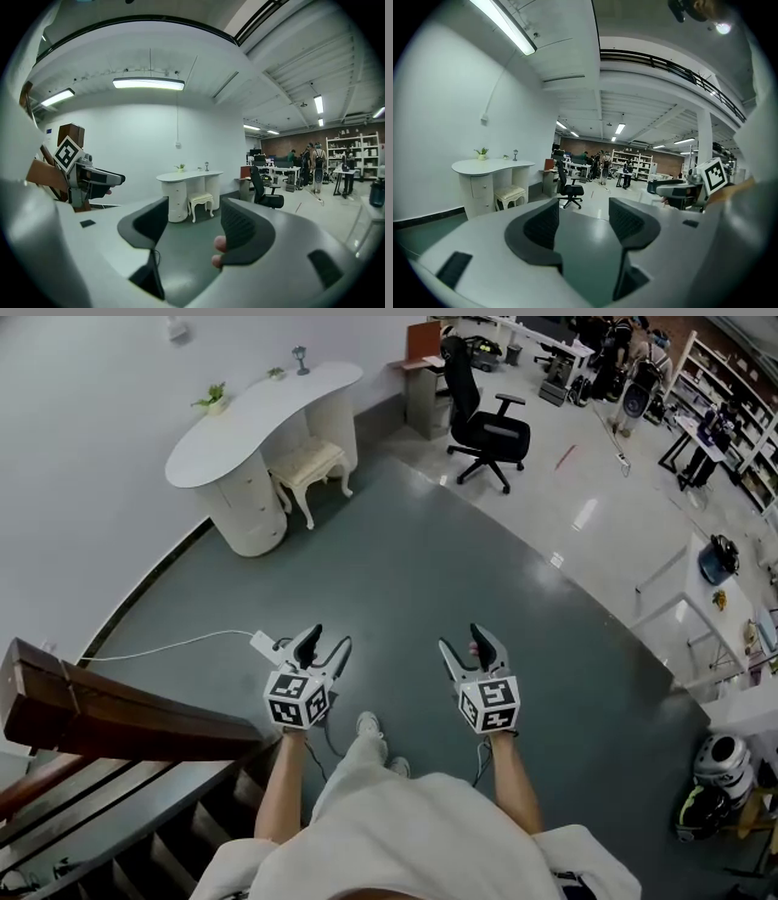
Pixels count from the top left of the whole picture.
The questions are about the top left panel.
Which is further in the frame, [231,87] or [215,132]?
[215,132]

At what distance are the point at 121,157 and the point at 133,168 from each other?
12.88 inches

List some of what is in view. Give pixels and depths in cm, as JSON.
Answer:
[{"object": "stool", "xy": [200, 202], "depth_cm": 133.9}]

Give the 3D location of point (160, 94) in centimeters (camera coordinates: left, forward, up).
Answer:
(75.8, 178.4, 134.7)

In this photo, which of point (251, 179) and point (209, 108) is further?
point (209, 108)

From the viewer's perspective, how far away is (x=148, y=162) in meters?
1.685

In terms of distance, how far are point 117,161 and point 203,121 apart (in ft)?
6.706

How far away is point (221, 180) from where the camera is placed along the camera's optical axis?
2.214 metres

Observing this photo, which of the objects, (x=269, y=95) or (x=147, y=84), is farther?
(x=269, y=95)

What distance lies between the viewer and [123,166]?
59.95 inches

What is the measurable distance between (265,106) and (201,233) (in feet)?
12.389

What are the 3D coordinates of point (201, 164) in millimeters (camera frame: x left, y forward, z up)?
(-169, 2050, -237)

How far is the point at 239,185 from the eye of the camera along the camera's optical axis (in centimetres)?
239.3

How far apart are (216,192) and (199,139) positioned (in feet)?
3.825

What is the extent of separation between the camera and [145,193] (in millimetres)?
1644

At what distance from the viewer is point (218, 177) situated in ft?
5.403

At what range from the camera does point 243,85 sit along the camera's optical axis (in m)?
1.659

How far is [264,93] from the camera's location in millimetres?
1789
